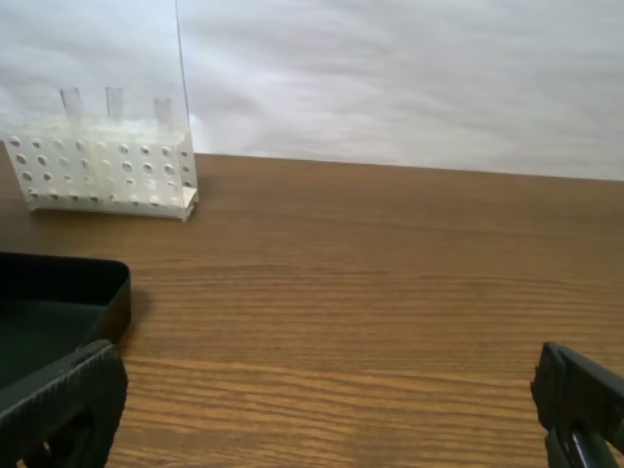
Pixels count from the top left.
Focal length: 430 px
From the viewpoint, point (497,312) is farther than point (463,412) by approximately 9 centimeters.
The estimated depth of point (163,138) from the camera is 44 centimeters.
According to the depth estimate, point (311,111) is 59 centimeters from the camera.
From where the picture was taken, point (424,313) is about 36 centimeters away.
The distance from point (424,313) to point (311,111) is 34 centimeters.
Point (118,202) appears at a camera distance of 47 centimeters.
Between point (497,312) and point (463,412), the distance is 12 centimeters.
